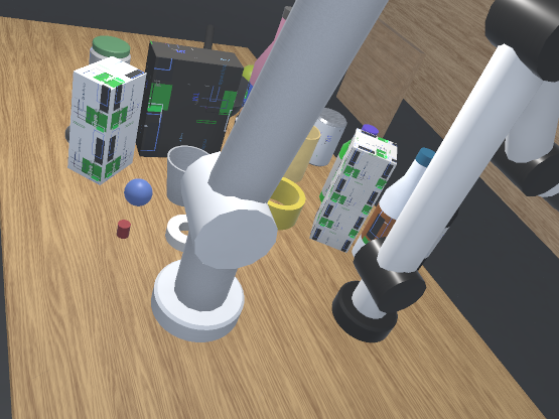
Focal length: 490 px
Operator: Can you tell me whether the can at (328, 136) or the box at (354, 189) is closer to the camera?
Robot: the box
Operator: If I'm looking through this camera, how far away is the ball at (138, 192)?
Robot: 30.3 in
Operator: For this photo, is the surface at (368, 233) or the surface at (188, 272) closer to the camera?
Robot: the surface at (188, 272)
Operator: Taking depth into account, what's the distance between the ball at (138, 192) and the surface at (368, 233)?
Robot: 15.3 in
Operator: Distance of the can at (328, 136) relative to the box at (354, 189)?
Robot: 10.1 in
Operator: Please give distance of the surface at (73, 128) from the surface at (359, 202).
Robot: 18.8 in
